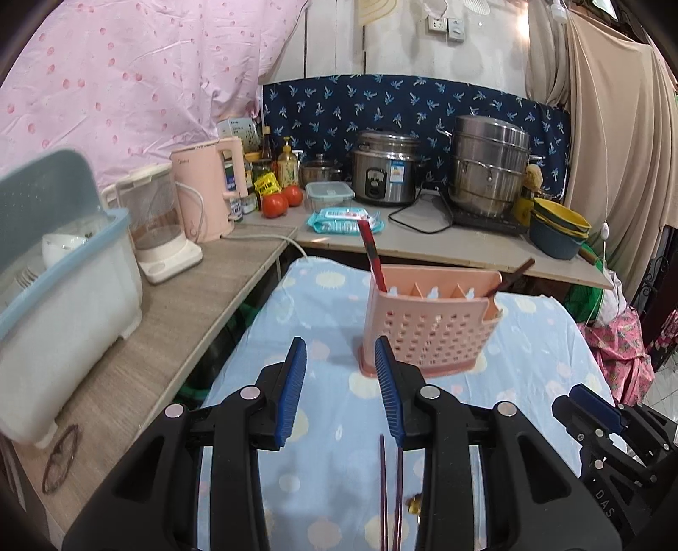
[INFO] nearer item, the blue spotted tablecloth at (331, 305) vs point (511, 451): point (511, 451)
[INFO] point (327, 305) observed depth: 46.5 centimeters
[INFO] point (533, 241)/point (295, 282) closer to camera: point (295, 282)
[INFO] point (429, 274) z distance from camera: 32.1 centimeters
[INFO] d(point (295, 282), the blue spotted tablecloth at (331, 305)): 10.4 centimeters
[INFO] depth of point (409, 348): 31.3 centimeters
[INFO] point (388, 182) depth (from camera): 82.2 centimeters
